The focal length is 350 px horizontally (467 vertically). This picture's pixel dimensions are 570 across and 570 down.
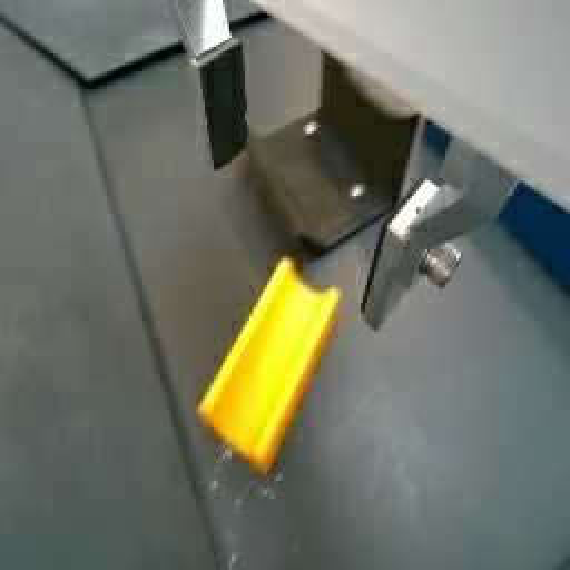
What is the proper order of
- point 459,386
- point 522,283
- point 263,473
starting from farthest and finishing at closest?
point 522,283, point 459,386, point 263,473

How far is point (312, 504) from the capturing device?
212 millimetres

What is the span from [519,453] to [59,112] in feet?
1.459

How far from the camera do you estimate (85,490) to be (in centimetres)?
17.1

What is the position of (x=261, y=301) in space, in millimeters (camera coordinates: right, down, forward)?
(-12, 9, 242)

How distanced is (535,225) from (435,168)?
0.092m

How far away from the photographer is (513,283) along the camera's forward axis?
271mm

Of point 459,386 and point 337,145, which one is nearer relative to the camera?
point 459,386

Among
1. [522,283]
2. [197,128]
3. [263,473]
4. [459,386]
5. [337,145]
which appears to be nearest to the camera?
[263,473]

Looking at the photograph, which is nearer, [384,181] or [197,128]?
[384,181]

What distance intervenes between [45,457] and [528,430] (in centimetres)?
28.3

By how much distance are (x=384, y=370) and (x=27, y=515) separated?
210 mm

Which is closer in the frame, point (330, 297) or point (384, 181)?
point (330, 297)

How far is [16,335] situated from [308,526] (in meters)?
0.187

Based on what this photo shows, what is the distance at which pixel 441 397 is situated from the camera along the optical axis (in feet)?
0.773

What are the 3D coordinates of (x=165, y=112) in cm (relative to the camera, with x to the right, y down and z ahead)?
(-12.4, -14.2, 38.0)

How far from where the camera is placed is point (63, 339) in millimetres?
209

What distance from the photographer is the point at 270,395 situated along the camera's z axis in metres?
0.226

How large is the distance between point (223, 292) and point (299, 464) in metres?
0.115

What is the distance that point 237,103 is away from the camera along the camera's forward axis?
0.153 metres

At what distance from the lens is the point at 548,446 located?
0.219 metres

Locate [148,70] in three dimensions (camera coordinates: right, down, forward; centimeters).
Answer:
(-15.7, -19.4, 41.6)

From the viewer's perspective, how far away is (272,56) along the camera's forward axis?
1.367 ft
